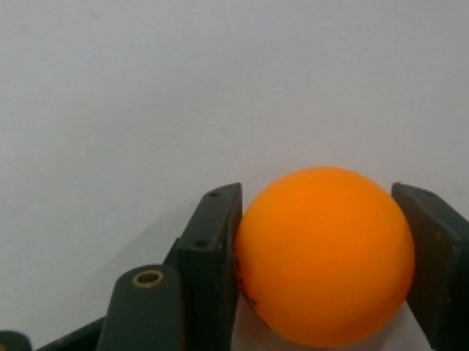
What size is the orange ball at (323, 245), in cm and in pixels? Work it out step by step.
True size ≈ 3.7 cm
Edges: (313, 170), (338, 345)
Size in pixels = √((338 - 313)² + (345 - 170)²) = 177 px
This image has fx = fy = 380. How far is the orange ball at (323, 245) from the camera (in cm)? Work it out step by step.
Distance from the camera = focal length × true size / size in pixels = 380 × 3.7 / 177 = 7.9 cm
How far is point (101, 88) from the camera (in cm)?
13.0
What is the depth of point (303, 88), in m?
0.138
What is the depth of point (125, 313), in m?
0.062
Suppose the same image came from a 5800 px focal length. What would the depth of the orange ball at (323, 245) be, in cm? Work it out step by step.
Distance from the camera = focal length × true size / size in pixels = 5800 × 3.7 / 177 = 121.2 cm
